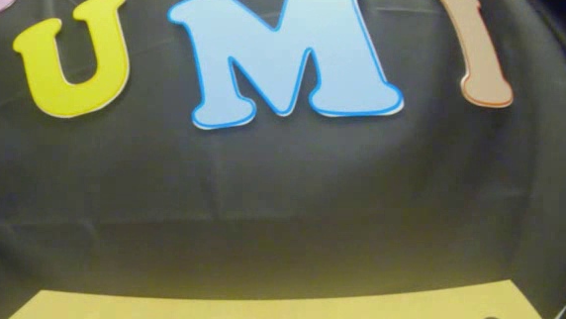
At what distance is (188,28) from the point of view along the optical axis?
564 mm

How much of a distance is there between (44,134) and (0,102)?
0.187 meters

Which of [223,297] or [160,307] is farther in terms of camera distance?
[223,297]

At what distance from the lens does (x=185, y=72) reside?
1.892 ft

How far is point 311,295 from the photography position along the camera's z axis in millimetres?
581

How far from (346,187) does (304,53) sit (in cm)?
26.6

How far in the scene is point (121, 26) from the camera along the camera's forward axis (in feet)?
1.892

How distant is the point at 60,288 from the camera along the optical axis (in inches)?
23.75

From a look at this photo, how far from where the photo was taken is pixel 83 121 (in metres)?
0.597

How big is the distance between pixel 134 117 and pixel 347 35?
44.8cm

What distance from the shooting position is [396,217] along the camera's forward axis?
0.545 meters

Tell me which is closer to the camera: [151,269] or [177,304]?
[177,304]

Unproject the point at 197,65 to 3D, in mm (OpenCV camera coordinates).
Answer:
(-143, -206, 573)

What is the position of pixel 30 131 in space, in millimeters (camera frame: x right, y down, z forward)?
(-576, -118, 588)

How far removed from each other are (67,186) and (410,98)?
28.74 inches

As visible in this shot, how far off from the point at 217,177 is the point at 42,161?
43.3 cm

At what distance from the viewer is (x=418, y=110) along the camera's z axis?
511 mm

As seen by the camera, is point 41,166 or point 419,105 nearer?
point 419,105

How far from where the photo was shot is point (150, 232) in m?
0.604

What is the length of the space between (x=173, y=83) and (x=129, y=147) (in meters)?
0.175

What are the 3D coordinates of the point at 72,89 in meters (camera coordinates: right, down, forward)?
(-0.439, -0.208, 0.593)
